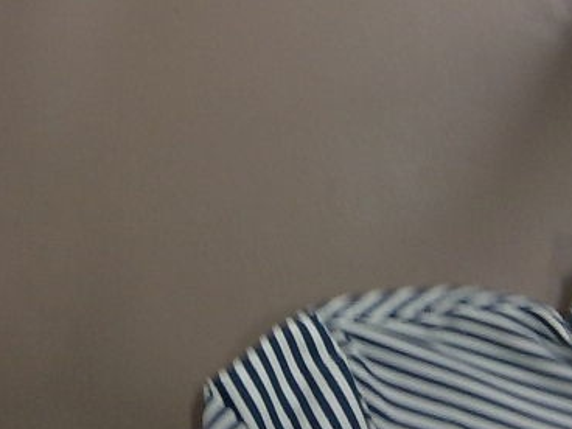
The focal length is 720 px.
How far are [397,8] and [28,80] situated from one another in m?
0.200

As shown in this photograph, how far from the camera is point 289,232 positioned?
30.2cm

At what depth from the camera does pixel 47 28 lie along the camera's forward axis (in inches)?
12.70

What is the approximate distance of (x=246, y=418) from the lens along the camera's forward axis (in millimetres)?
255

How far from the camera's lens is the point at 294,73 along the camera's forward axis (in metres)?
0.348

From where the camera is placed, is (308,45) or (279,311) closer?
(279,311)

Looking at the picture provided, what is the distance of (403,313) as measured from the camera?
11.55 inches

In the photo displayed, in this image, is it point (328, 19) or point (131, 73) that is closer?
point (131, 73)

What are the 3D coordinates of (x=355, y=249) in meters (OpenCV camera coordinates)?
(0.029, 0.014, 0.307)

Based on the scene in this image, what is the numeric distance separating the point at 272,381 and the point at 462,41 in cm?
22.3

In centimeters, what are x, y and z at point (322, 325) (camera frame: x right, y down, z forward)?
(1.4, 4.2, 27.9)

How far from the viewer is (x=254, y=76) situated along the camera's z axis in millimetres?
341

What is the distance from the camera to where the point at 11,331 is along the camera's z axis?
25.0 centimetres

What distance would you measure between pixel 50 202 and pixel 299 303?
0.106 meters

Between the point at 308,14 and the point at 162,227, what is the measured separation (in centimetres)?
15.1

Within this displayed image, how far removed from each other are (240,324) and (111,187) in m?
0.077

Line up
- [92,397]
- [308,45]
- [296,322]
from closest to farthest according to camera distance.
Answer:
[92,397] → [296,322] → [308,45]

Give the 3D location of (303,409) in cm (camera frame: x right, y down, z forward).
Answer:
(0.6, 6.9, 26.1)

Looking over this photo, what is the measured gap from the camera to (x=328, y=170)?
32.4 cm

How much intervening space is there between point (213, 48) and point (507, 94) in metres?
0.153

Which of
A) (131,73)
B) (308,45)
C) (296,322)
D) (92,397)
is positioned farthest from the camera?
(308,45)

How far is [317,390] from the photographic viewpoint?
265mm

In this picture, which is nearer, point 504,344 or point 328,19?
point 504,344
